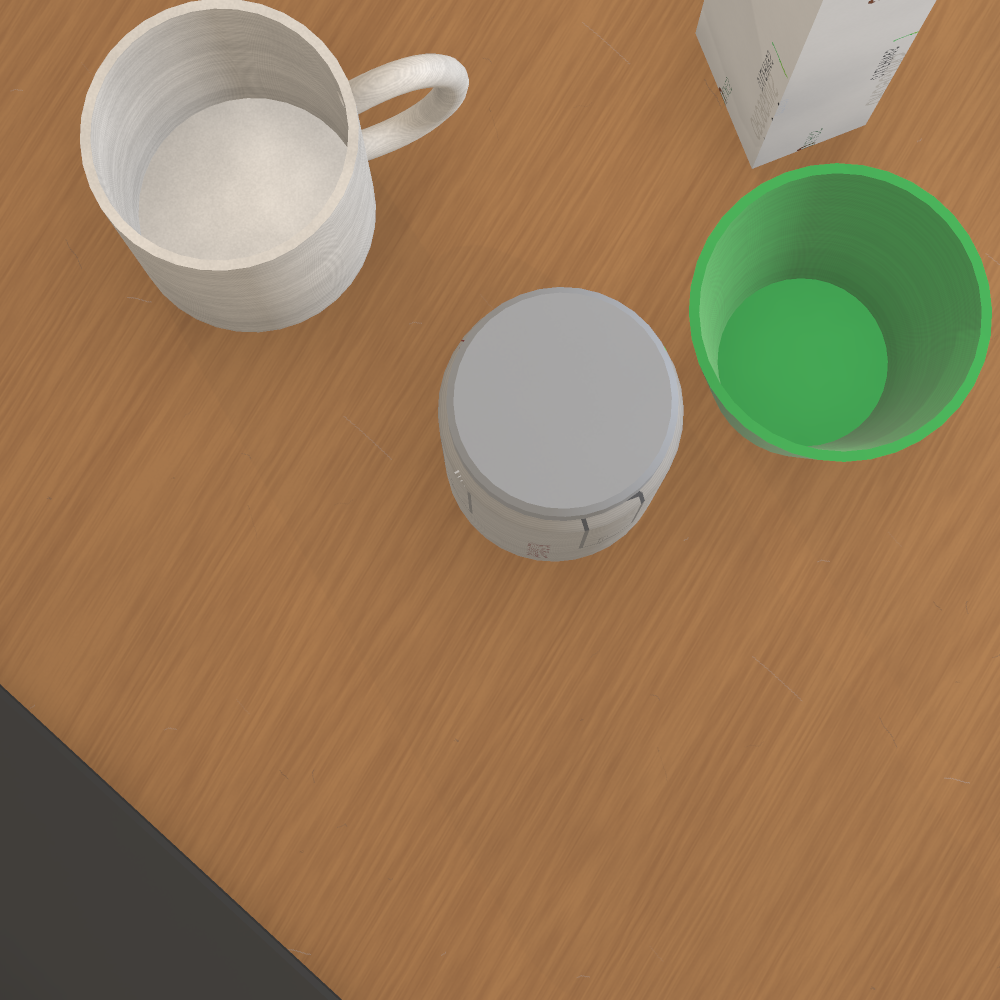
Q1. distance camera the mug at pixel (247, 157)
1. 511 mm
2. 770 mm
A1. 2. 770 mm

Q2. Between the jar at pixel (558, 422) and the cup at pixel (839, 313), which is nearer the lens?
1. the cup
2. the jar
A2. 2. the jar

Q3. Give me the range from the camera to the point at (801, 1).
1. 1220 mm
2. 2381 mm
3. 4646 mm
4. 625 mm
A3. 4. 625 mm

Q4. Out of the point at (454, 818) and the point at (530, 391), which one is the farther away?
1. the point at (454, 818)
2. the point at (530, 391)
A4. 1. the point at (454, 818)

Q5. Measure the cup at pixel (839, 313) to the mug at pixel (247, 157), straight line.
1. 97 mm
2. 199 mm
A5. 2. 199 mm

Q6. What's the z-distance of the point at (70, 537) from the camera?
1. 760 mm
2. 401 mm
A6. 1. 760 mm

